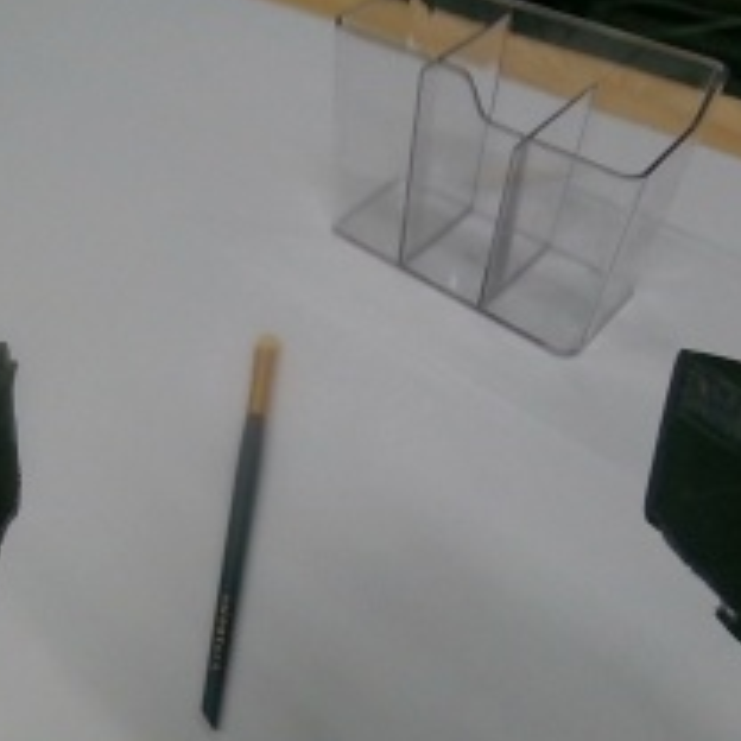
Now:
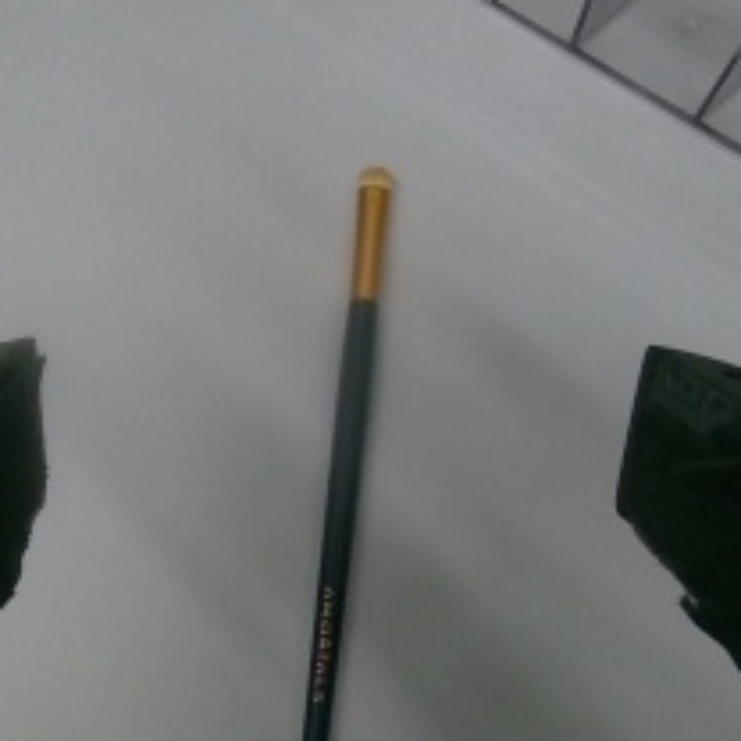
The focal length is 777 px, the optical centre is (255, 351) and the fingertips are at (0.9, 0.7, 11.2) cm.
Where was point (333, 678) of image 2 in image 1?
[227, 656]
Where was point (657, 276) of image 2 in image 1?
[456, 402]
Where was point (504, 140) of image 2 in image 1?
[356, 321]
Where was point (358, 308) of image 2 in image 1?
[251, 420]
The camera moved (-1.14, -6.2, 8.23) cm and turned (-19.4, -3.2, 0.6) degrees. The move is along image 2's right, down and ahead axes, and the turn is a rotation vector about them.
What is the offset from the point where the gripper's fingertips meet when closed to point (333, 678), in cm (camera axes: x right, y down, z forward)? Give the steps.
Match in image 1: (227, 656)
Lens distortion: small
Corrected for the turn = (227, 656) rotated by (19.4, 3.2, -0.6) degrees = (273, 378)
Disparity in y = 378 - 678 = -300 px
Pixels from centre = 378 - 351 = 27 px
Depth = (focal length * move down - pixels from centre * move ahead) / disparity = (777 * (-6.2) - 27 * 8.23) / (-300) = (-4817.4 - 222.21) / (-300) = -5039.61 / (-300) = 16.8 cm
Right of the camera = (x - centre x) * depth / focal length = (333 - 255) * 16.8 / 777 = 1.7 cm
Down from the camera = (y - centre y) * depth / focal length = (678 - 351) * 16.8 / 777 = 7.1 cm
From the fingertips = (right, down, depth) - fingertips = (1.7, 7.1, 16.8) - (0.9, 0.7, 11.2) = (0.8, 6.4, 5.6) cm
Between the fingers? no
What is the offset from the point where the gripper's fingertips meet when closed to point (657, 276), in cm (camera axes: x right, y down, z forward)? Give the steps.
Match in image 1: (456, 402)
Lens distortion: small
Corrected for the turn = (456, 402) rotated by (19.4, 3.2, -0.6) degrees = (511, 129)
Disparity in y = 129 - 276 = -147 px
Pixels from centre = 129 - 351 = -222 px
Depth = (focal length * move down - pixels from centre * move ahead) / disparity = (777 * (-6.2) - (-222) * 8.23) / (-147) = (-4817.4 - (-1827.06)) / (-147) = -2990.34 / (-147) = 20.3 cm
Right of the camera = (x - centre x) * depth / focal length = (657 - 255) * 20.3 / 777 = 10.5 cm
Down from the camera = (y - centre y) * depth / focal length = (276 - 351) * 20.3 / 777 = -2.0 cm
From the fingertips = (right, down, depth) - fingertips = (10.5, -2.0, 20.3) - (0.9, 0.7, 11.2) = (9.6, -2.7, 9.1) cm
Between the fingers? no
